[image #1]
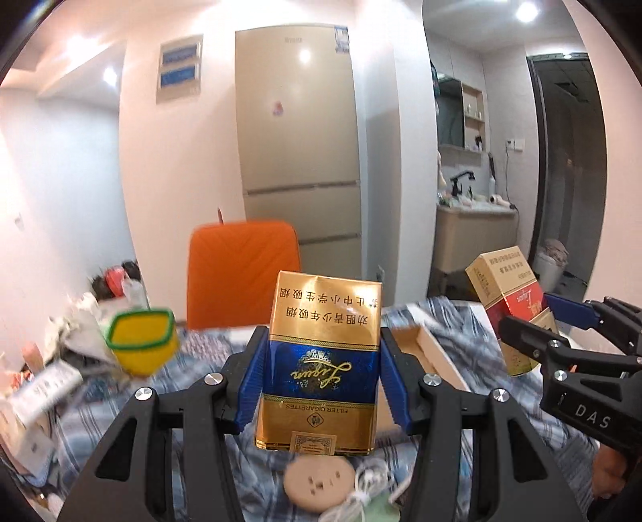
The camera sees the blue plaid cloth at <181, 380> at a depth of 317 millimetres.
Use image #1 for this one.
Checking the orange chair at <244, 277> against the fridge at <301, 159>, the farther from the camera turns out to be the fridge.
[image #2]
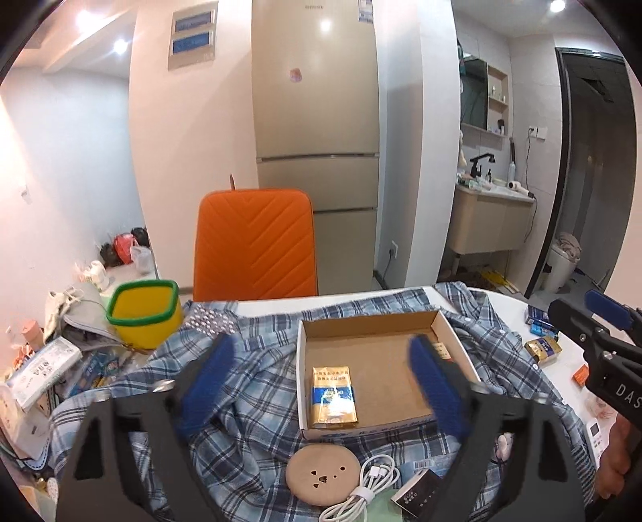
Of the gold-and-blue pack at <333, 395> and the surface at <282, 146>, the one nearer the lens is the gold-and-blue pack at <333, 395>.
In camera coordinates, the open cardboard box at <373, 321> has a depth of 391 millimetres.
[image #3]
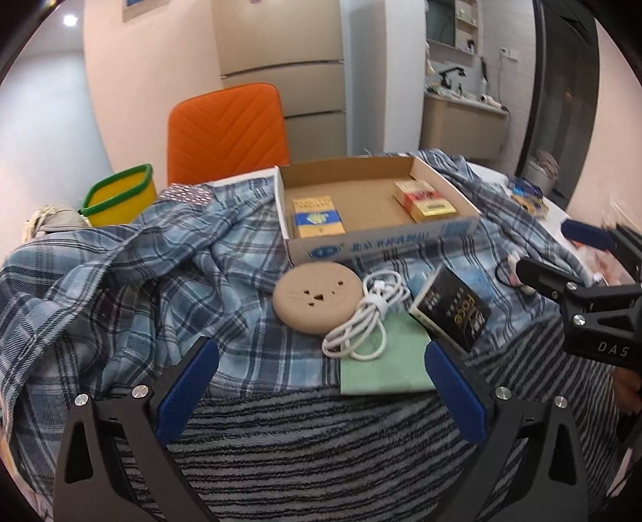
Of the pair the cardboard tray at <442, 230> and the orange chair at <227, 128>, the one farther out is the orange chair.
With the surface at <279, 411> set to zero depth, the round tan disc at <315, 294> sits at 80 millimetres.
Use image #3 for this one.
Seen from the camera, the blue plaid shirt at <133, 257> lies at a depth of 182 millimetres.
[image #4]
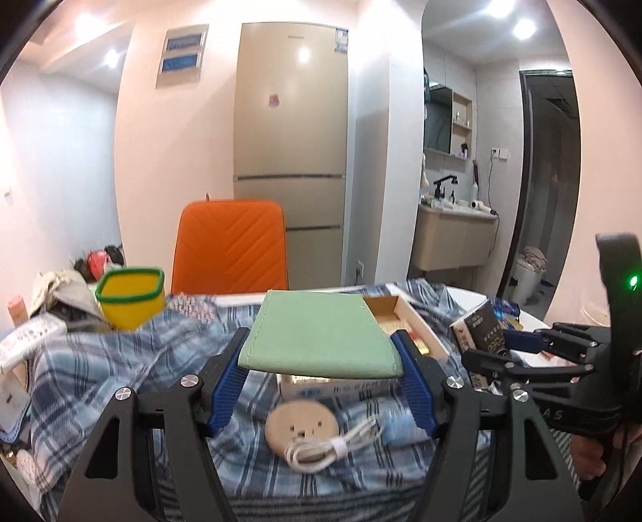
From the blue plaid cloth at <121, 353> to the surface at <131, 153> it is 1651 millimetres.
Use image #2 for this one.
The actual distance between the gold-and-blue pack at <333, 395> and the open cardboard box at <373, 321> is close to 148 millimetres.
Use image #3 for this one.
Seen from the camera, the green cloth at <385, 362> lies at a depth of 149 millimetres.
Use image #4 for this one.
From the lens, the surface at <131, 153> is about 1149 millimetres away.
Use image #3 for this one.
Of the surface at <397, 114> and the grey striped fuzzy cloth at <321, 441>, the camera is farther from the surface at <397, 114>.
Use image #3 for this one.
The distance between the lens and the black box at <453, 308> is 172 millimetres.
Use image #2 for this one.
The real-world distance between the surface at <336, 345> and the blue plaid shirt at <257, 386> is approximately 139 millimetres.
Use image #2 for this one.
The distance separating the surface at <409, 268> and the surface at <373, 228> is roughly 409 millimetres.
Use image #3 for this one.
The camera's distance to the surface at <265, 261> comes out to 277 millimetres.
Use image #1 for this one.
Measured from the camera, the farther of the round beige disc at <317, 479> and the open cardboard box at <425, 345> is the open cardboard box.
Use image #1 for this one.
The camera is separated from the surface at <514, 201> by 1492 millimetres.
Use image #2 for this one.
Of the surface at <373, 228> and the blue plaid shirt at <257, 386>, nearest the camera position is the blue plaid shirt at <257, 386>.
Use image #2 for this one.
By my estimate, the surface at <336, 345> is 382 millimetres from the camera.
